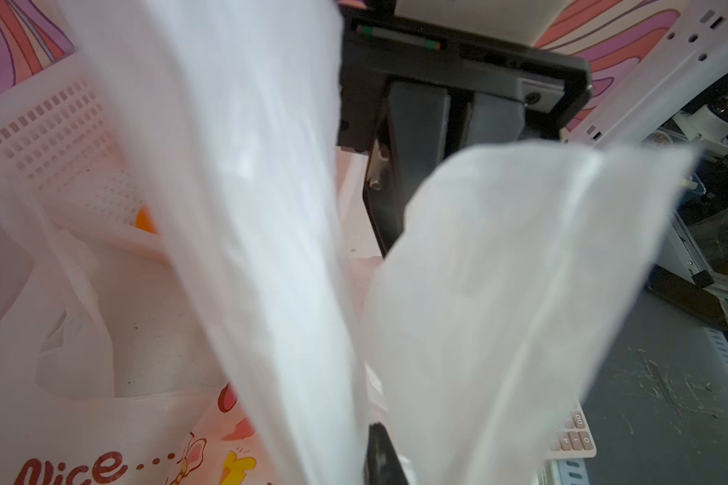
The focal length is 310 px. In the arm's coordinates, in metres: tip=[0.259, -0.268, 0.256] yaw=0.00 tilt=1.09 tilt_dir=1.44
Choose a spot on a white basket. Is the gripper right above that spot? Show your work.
White basket: at (37, 136)
Where the gripper would land: (294, 480)
Gap right in the image ~ -0.307 m
Gap up in the image ~ 0.285 m
Image right, in the arm's axes = (cos(yaw), sin(yaw)) = (cos(0.00), sin(0.00)) = (1.000, 0.000)
Image up, in the arm's axes = (-sin(yaw), cos(yaw)) = (0.000, 1.000)
Move = gap right * image right + gap up * image up = -0.307 * (1.000, 0.000) + 0.285 * (0.000, 1.000) = (-0.307, 0.285) m
Target = tip + move = (0.259, -0.268) + (-0.307, 0.285) = (-0.048, 0.017) m
Distance to move = sqrt((-0.307)**2 + 0.285**2) = 0.419 m
Lined up (within 0.02 m)? 0.419 >= 0.02, so no
